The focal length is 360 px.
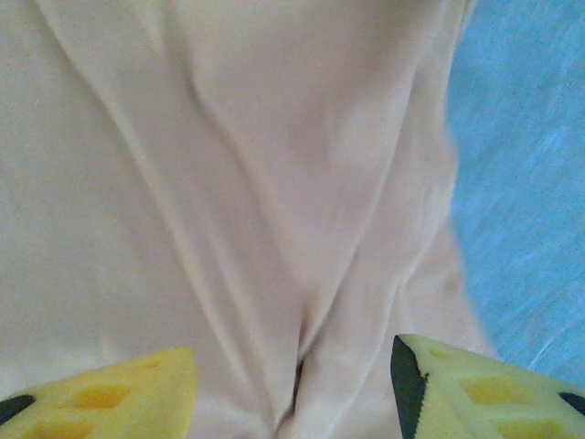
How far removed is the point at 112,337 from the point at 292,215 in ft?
0.329

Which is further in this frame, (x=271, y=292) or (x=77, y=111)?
(x=271, y=292)

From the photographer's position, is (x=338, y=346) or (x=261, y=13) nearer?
(x=261, y=13)

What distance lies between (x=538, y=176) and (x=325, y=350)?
0.215 m

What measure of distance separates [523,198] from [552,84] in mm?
87

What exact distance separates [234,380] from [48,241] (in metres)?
0.109

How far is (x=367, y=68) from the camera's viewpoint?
0.636ft

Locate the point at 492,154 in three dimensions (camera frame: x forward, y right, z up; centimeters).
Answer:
(24.8, 14.2, 4.6)

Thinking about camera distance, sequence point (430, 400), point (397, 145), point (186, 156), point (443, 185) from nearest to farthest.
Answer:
point (430, 400) → point (186, 156) → point (397, 145) → point (443, 185)

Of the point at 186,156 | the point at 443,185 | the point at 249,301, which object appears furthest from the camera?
the point at 443,185

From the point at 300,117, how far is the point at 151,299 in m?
0.112

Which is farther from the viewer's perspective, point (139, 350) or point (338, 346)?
point (338, 346)

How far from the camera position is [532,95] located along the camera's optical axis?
10.17 inches

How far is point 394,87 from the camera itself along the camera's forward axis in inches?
7.99

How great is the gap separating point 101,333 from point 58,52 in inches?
4.47

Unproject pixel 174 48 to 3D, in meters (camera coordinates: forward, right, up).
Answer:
(0.150, -0.048, 0.073)

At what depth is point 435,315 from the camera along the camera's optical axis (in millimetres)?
246

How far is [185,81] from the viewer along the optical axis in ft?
0.506

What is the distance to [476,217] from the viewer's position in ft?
0.822

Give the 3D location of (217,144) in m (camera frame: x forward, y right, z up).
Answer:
(0.164, -0.032, 0.035)

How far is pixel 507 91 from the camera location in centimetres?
24.6

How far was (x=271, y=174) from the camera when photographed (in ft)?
0.583

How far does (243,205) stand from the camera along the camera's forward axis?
174mm
